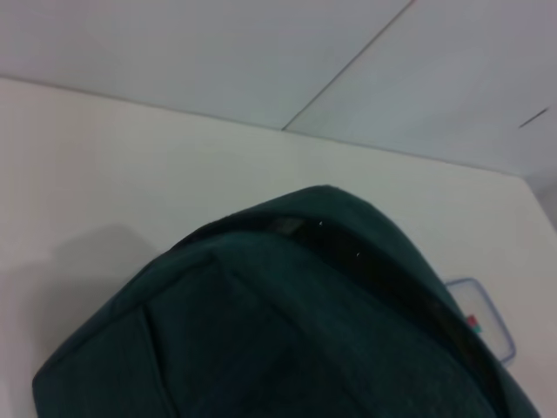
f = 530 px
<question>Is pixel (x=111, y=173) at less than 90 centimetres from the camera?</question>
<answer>yes</answer>
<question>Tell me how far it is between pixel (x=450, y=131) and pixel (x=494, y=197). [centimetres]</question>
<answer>20.2</answer>
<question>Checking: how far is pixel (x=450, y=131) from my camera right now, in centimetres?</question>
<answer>70.1</answer>
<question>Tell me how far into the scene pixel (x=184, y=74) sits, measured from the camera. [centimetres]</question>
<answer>45.0</answer>
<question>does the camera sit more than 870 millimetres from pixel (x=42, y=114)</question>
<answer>no</answer>
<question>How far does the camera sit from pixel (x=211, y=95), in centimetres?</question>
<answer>48.7</answer>
